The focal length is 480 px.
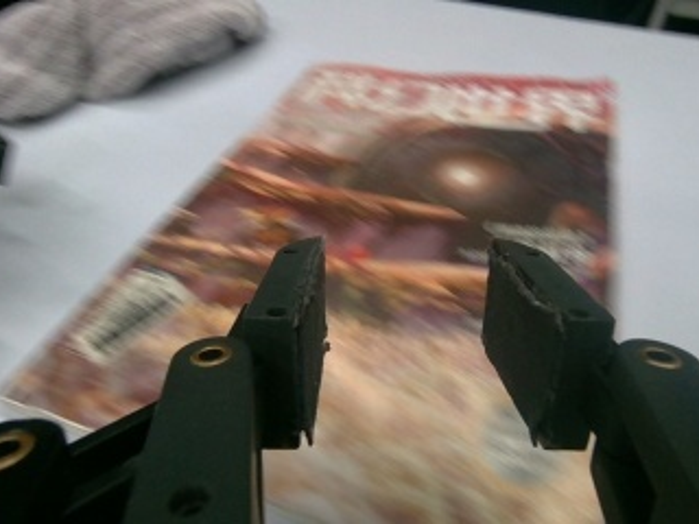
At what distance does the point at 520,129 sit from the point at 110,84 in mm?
247

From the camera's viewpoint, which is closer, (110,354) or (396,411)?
(396,411)

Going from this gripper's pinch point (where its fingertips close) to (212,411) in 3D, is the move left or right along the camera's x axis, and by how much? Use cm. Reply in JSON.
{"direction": "left", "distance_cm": 3.1}

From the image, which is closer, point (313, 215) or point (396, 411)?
point (396, 411)

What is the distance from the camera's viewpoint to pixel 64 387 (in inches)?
6.17

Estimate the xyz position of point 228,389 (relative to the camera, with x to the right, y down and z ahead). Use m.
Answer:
(-0.017, 0.018, 0.066)

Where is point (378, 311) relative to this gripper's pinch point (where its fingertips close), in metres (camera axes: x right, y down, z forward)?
(-0.003, 0.011, 0.057)

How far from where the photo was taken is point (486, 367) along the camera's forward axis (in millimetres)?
150

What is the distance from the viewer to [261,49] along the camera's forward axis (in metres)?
0.36

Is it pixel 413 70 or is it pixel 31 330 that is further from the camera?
pixel 413 70

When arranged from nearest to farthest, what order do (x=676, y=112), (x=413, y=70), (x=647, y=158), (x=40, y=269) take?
(x=40, y=269), (x=647, y=158), (x=676, y=112), (x=413, y=70)

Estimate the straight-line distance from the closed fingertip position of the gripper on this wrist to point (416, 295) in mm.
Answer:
62

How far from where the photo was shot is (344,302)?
172 millimetres

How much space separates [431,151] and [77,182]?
0.599ft

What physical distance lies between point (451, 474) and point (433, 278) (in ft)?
0.24

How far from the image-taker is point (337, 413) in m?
0.14

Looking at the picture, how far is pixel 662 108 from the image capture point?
271 millimetres

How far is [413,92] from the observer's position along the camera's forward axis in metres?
0.29

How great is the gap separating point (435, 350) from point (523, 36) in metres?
0.30

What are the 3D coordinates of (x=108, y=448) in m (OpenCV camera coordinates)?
(-0.034, 0.026, 0.067)

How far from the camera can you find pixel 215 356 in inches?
2.96

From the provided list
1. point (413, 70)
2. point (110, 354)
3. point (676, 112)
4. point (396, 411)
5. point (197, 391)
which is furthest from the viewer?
point (413, 70)

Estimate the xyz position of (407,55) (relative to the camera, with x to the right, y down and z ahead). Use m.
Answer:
(0.041, -0.147, 0.336)

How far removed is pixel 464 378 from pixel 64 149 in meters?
0.25

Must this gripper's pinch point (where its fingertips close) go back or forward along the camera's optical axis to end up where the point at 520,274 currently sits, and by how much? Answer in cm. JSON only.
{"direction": "back", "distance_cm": 2.3}

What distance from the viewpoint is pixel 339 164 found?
0.24 m

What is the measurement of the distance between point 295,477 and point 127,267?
113 millimetres
